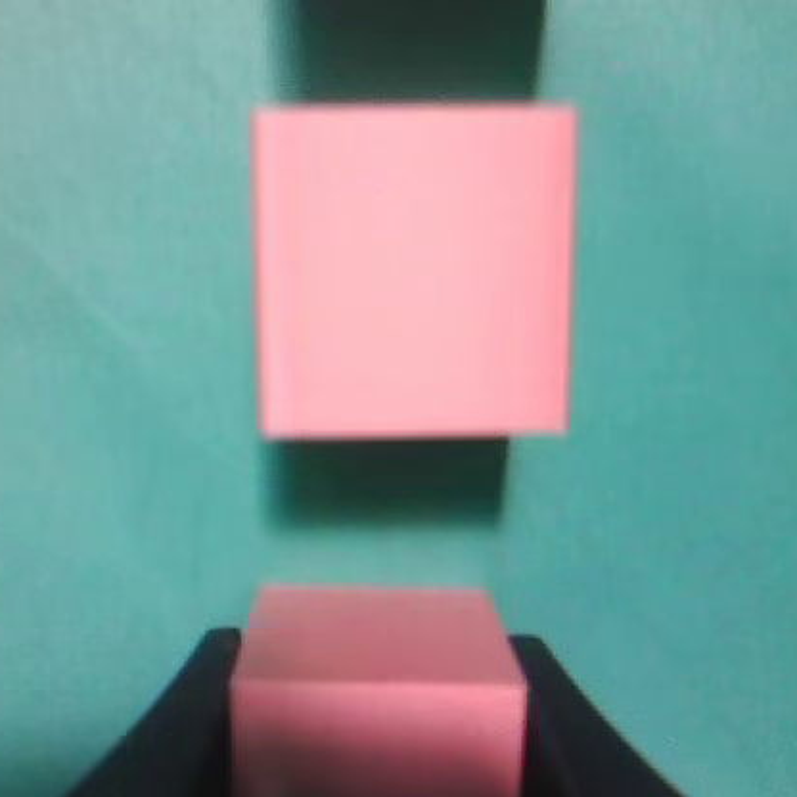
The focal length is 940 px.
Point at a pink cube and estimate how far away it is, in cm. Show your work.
Location: (376, 748)
Edge pixels: (230, 752), (525, 752)
Apparent size = 525 - 230 = 295 px
Actual size ≈ 3.0 cm
Depth = focal length · actual size / apparent size = 940 · 3.0 / 295 = 9.6 cm
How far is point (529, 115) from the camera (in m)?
0.084
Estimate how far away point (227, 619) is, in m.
0.122
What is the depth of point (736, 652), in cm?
12.5
